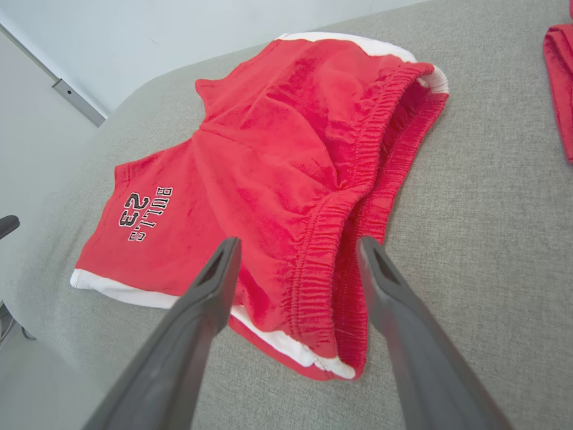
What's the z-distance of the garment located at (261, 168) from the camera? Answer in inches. ~8.1 inches
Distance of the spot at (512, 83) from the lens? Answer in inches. ~6.9 inches
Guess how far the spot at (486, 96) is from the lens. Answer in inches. ~7.0 inches
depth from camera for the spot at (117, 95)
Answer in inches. ~38.0 inches
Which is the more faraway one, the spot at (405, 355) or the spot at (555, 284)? the spot at (555, 284)
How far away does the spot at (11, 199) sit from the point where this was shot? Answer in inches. ~35.8 inches
